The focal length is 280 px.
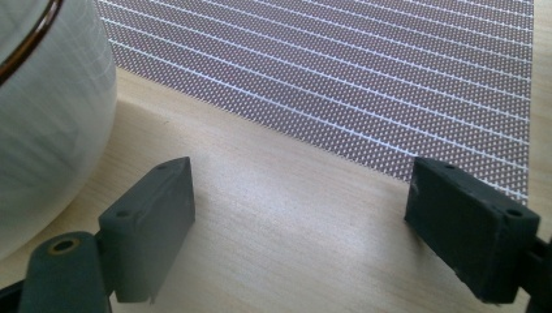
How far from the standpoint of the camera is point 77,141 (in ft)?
0.262

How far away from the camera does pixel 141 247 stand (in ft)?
0.202

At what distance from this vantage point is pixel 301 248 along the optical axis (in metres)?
0.098

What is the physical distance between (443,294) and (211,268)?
0.076 metres

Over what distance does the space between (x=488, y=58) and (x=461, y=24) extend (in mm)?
27

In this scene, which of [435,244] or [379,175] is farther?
[379,175]

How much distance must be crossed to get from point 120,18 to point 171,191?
133 millimetres

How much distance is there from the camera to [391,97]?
130 millimetres

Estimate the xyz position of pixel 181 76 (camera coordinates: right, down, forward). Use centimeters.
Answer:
(-4.5, -3.8, 13.7)

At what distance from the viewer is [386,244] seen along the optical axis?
0.098m

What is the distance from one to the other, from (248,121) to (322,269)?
0.217 ft

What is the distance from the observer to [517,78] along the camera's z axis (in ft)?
0.442

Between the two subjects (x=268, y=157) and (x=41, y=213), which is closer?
(x=41, y=213)

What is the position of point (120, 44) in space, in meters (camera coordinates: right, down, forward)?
(-0.081, -0.058, 0.147)

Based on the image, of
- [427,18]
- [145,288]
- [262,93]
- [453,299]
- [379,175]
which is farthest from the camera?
[427,18]

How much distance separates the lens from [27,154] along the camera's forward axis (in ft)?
0.214

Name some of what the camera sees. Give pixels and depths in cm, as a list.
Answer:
- bowl (44,123): 6.7 cm
- mat (339,72): 13.7 cm

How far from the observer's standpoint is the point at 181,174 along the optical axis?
83 mm
